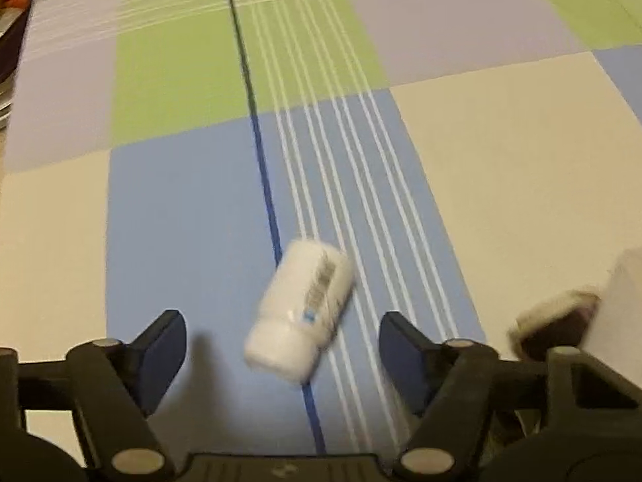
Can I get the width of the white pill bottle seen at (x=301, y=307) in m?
0.027

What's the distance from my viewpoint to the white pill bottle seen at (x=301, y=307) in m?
0.165

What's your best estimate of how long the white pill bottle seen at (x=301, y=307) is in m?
0.049

